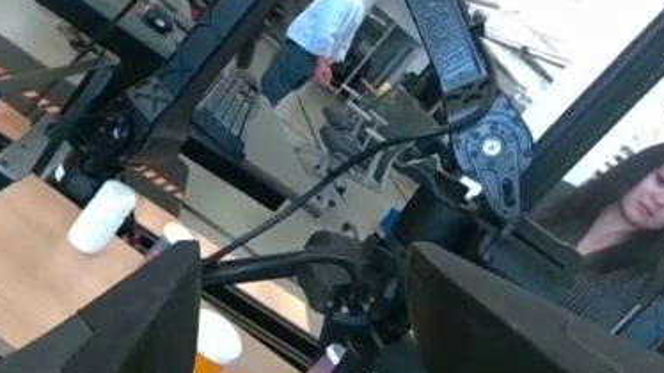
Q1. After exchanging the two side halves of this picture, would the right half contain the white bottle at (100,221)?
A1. Yes.

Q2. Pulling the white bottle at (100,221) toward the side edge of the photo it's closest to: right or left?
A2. Left.

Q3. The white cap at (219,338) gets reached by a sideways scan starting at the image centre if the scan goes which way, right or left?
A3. Left.

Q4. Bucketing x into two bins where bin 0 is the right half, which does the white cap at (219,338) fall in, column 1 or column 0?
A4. Column 1.

